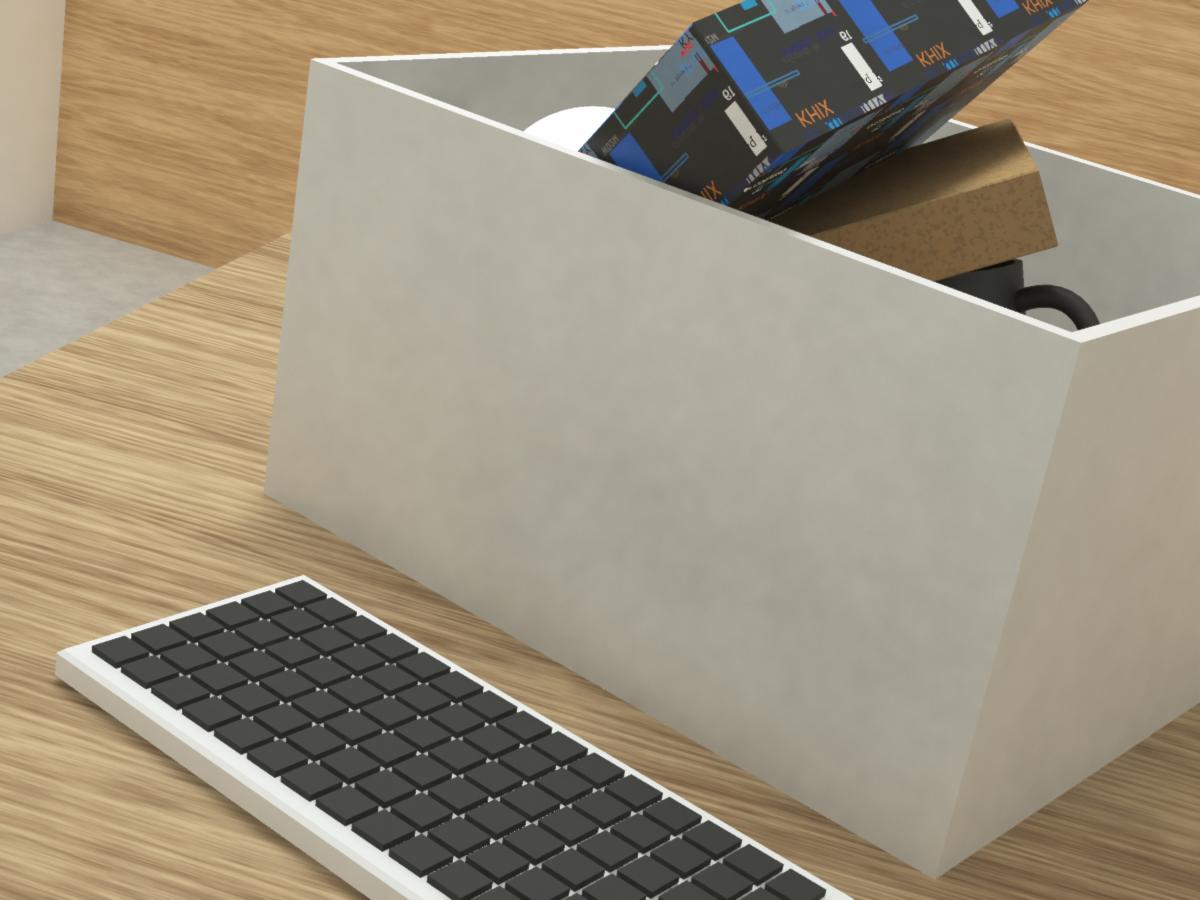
Q1. Which is closest to the camera between point (1163, 69) and the keyboard seen at (408, 761)?
A1. The keyboard seen at (408, 761)

Q2. Looking at this photo, what's the depth of the box seen at (811, 92)?
A2. 74.1 cm

Q3. Point (1082, 98) vs point (836, 670): how much deeper into the scene is the first?
A3. 261.4 cm

Q4. Please tell me the depth of point (266, 506) as seen from the camera.
A4. 94.4 cm

